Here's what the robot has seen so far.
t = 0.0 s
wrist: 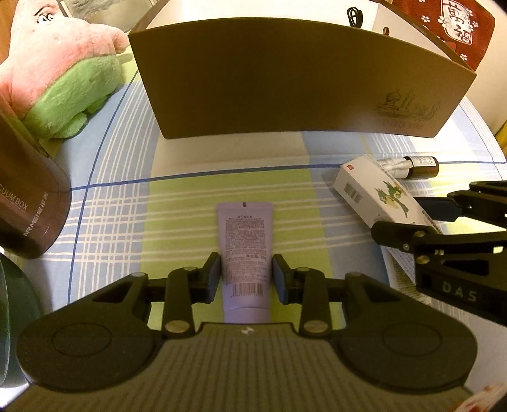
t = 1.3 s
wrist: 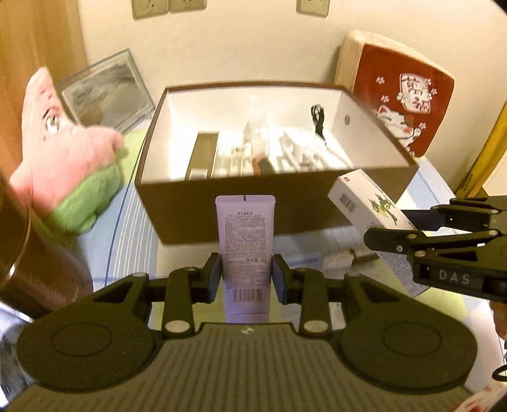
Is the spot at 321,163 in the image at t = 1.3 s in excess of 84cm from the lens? no
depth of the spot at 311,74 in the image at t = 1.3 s The camera is 56cm from the spot at 311,74 in the image at t = 1.3 s.
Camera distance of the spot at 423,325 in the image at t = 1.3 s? Approximately 5cm.
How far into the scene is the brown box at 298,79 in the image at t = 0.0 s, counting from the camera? Its depth is about 17cm.
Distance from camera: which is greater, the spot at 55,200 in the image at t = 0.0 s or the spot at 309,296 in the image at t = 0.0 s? That would be the spot at 55,200 in the image at t = 0.0 s.
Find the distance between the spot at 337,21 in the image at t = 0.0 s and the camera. Estimated at 30cm.
